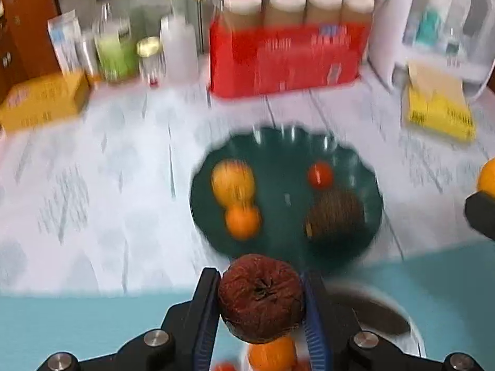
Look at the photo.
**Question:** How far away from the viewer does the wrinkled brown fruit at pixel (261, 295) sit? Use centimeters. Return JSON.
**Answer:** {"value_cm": 10}

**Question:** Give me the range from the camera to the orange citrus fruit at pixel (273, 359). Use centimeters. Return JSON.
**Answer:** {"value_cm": 27}

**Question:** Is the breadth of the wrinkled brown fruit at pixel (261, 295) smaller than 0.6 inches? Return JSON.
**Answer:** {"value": false}

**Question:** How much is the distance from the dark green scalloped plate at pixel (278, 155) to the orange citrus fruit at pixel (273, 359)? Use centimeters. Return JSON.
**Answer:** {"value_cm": 28}

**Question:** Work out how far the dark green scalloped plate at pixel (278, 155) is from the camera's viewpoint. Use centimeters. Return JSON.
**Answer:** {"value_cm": 46}

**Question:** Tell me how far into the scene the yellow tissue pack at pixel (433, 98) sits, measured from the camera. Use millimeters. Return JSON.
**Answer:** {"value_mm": 468}

